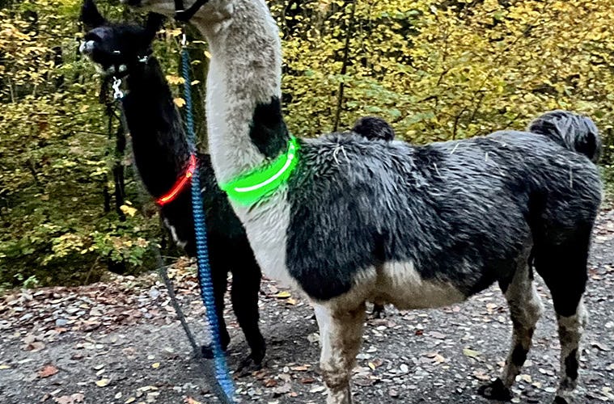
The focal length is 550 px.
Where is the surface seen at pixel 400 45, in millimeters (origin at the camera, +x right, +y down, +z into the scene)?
(1462, -2456, 8456)

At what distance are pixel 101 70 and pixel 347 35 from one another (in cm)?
461

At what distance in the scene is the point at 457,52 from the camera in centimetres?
728

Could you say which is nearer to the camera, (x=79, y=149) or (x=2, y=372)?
(x=2, y=372)

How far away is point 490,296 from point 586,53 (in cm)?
531

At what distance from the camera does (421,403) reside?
3611mm

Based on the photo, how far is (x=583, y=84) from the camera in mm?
8722

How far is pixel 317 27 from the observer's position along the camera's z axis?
8.80 metres

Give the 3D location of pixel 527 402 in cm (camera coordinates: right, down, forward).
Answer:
(141, 127, 356)

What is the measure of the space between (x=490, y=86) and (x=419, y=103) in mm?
976

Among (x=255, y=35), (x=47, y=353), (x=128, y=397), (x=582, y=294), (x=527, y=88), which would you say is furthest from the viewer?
(x=527, y=88)

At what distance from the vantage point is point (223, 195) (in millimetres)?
3726

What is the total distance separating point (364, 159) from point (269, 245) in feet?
2.08

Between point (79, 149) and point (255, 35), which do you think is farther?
point (79, 149)

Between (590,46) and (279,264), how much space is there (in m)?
8.32

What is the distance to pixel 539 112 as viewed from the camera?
769 cm

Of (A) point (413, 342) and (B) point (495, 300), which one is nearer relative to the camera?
(A) point (413, 342)

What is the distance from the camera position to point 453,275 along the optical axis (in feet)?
8.70

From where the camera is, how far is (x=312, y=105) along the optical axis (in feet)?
26.2

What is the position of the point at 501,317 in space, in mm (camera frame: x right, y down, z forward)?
(1740, 1019, 4946)

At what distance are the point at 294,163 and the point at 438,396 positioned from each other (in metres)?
2.01

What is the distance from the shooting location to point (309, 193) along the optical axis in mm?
2588

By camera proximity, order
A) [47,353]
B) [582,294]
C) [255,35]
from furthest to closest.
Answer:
[47,353] > [582,294] > [255,35]
